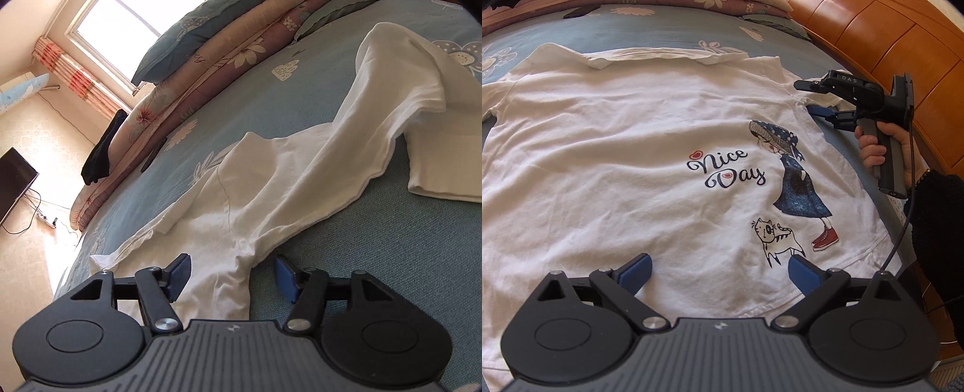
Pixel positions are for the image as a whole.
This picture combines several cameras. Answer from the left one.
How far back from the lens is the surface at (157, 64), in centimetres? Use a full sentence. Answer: In camera coordinates, the surface at (157, 64) has a depth of 64.8 cm.
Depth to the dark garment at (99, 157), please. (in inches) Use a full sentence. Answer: The dark garment at (99, 157) has a depth from the camera of 35.8 in.
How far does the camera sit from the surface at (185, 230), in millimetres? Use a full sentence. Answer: Looking through the camera, the surface at (185, 230) is about 266 mm away.
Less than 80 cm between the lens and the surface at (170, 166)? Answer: yep
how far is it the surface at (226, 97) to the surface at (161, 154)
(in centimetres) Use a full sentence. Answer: The Euclidean distance from the surface at (226, 97) to the surface at (161, 154) measures 28.1 cm.
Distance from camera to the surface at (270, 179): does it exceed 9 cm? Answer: yep
